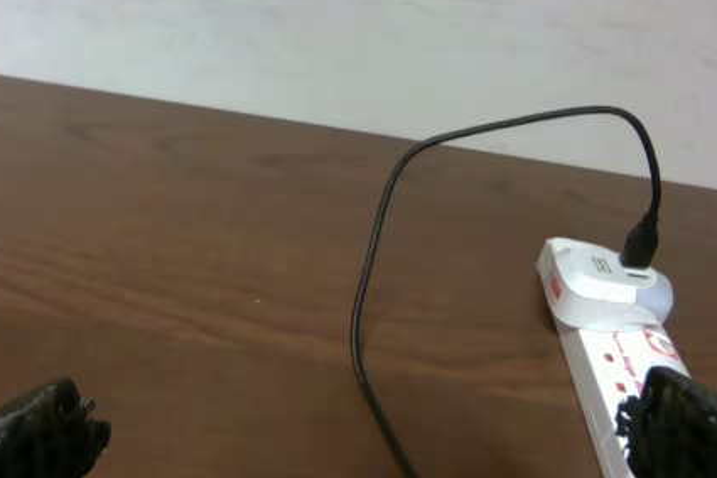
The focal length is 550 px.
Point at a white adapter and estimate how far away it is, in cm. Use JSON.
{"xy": [611, 301], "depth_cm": 32.9}
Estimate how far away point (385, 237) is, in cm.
43.4
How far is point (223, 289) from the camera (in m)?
0.362
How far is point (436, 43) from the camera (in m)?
0.562
